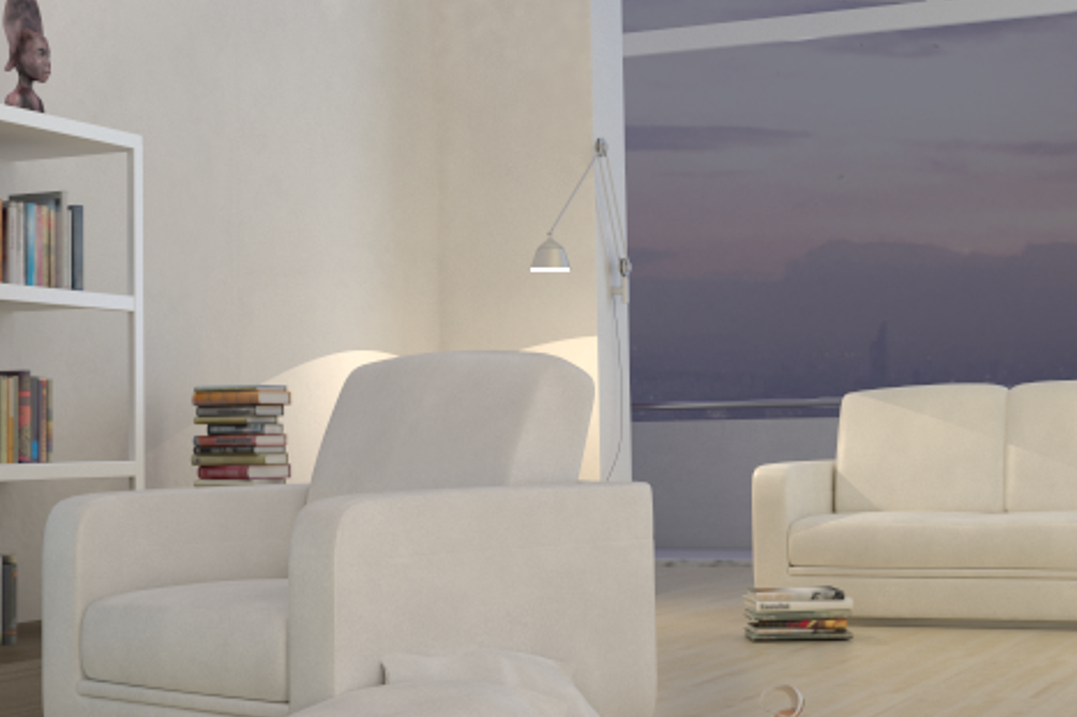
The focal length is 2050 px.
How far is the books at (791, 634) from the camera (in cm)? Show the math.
Endpoints: (743, 632), (850, 632)
Actual size ≈ 35.6 cm
Size in the image = 850 - 743 = 107 px
Depth = focal length · actual size / size in the image = 2050 · 35.6 / 107 = 682.1 cm
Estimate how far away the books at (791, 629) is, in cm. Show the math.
Endpoints: (745, 633), (848, 627)
Actual size ≈ 34.4 cm
Size in the image = √((848 - 745)² + (633 - 627)²) = 103 px
Depth = focal length · actual size / size in the image = 2050 · 34.4 / 103 = 684.7 cm
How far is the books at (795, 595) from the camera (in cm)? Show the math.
Endpoints: (745, 599), (844, 594)
Actual size ≈ 33.0 cm
Size in the image = √((844 - 745)² + (599 - 594)²) = 99 px
Depth = focal length · actual size / size in the image = 2050 · 33.0 / 99 = 683.3 cm
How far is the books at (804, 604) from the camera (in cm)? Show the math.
Endpoints: (743, 603), (851, 601)
Actual size ≈ 35.8 cm
Size in the image = √((851 - 743)² + (603 - 601)²) = 108 px
Depth = focal length · actual size / size in the image = 2050 · 35.8 / 108 = 679.5 cm
